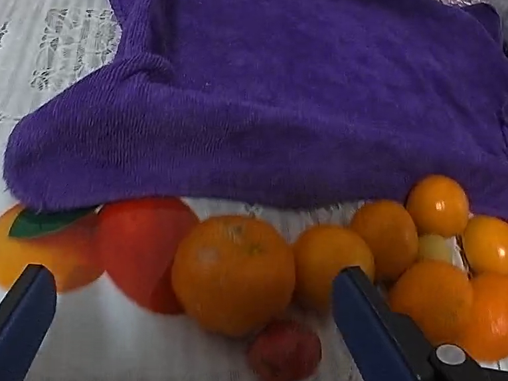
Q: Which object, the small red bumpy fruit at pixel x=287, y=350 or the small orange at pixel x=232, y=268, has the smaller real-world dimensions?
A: the small red bumpy fruit
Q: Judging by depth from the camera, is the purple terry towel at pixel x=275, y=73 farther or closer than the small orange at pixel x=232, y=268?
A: farther
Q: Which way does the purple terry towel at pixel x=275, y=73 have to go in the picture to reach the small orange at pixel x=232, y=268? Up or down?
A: down
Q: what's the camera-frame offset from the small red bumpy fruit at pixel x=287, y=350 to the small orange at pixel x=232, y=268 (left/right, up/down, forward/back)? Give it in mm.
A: left: 18 mm; up: 28 mm; forward: 3 mm
